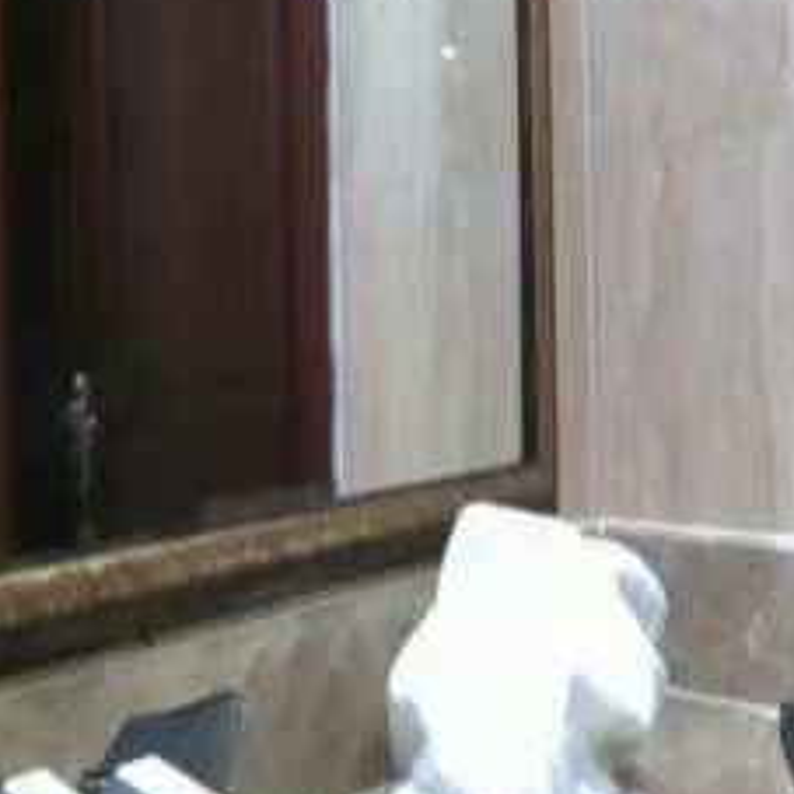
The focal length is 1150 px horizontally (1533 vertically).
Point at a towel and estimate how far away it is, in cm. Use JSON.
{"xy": [529, 673], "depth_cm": 74.4}
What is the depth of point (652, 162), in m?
1.121
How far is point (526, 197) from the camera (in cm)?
104.8
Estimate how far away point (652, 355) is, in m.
1.120
